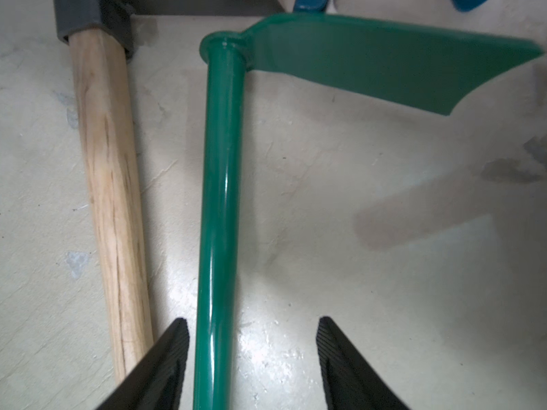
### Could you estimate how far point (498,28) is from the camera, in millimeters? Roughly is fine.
160 mm

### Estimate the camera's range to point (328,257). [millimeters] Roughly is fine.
155 mm

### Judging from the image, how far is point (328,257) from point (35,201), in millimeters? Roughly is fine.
207 mm

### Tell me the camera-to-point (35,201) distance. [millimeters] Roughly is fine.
148 mm

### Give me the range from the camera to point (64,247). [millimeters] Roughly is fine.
149 mm

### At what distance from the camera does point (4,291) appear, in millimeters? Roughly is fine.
147 mm

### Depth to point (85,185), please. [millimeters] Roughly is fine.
150 mm

